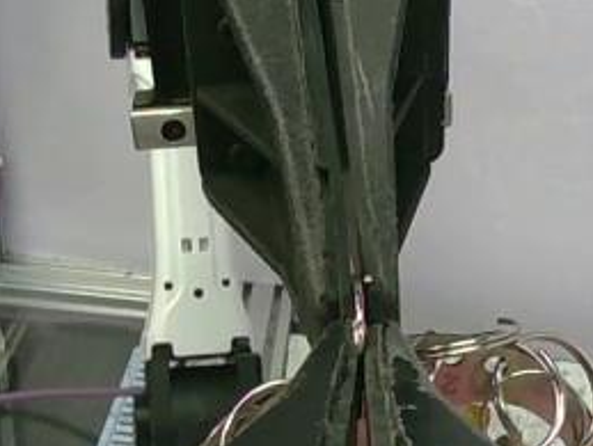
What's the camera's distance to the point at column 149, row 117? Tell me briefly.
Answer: The point at column 149, row 117 appears at a camera distance of 22.1 cm.
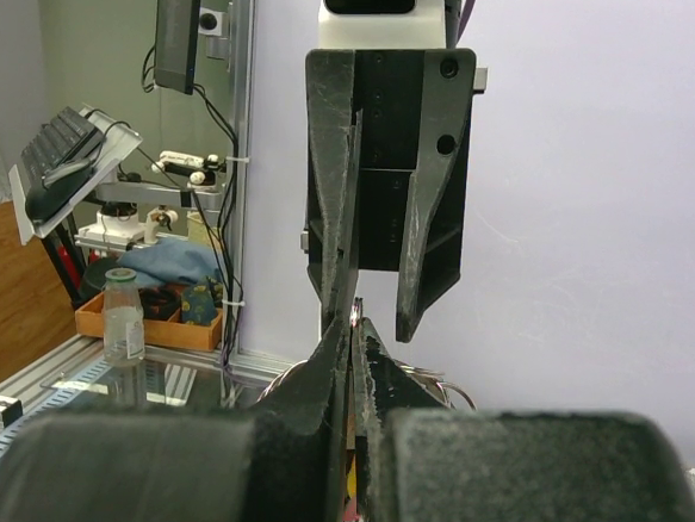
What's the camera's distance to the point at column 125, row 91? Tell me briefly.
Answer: The point at column 125, row 91 appears at a camera distance of 239.8 cm.
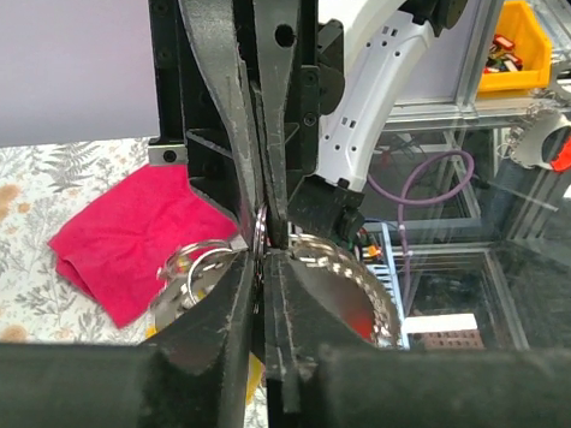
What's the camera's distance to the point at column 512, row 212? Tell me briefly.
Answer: The point at column 512, row 212 appears at a camera distance of 67.1 cm.
